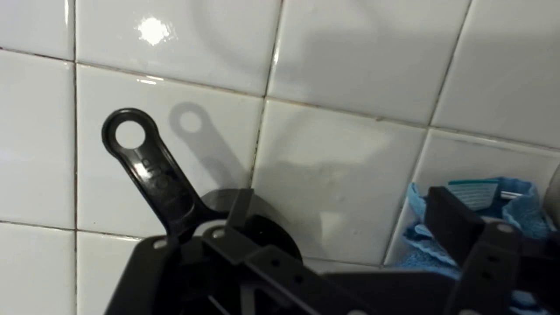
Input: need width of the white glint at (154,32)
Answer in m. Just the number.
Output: 0.014
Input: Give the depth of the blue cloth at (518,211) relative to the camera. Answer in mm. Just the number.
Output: 213
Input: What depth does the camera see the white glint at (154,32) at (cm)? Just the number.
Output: 18.2
